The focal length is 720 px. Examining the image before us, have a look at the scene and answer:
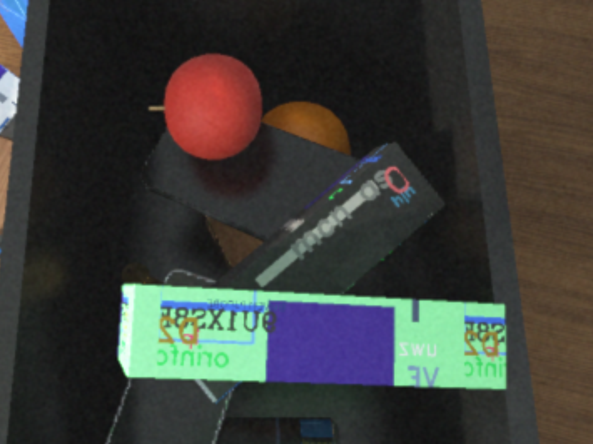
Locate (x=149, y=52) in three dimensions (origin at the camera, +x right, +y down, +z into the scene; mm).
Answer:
(-118, -137, 564)

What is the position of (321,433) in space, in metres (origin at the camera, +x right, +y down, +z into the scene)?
(0.016, 0.144, 0.508)

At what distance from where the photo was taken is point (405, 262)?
57.3 centimetres

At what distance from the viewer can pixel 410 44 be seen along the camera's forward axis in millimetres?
534

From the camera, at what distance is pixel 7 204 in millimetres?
364

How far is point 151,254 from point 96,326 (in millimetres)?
81

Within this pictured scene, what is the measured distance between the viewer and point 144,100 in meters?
0.616

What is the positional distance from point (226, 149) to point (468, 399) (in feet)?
0.652

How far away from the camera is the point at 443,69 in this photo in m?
0.444

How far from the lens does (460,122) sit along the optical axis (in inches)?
16.23

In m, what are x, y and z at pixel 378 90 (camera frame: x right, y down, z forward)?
(0.071, -0.115, 0.629)

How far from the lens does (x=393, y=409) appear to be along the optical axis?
56.1 centimetres

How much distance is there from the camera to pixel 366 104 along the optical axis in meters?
0.625

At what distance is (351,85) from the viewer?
629 millimetres
